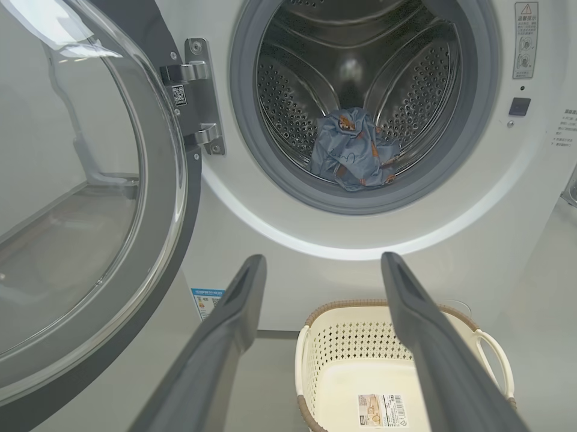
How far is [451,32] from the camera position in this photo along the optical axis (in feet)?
1.05

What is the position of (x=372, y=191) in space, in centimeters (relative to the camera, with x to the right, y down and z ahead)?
(12.6, -3.7, 42.8)

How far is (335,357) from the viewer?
1.680ft

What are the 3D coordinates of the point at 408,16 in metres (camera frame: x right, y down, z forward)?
(0.143, -0.240, 0.328)

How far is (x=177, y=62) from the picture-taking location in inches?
12.25

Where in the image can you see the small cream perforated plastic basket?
[354, 348]

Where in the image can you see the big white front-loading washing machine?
(491, 197)

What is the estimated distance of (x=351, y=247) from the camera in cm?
48.5

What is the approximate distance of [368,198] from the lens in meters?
0.43

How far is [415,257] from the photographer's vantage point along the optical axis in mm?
447

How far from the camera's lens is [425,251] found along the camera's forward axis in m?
0.44

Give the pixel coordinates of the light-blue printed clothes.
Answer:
[354,150]

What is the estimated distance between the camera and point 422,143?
0.39 m

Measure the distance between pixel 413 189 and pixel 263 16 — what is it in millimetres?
293
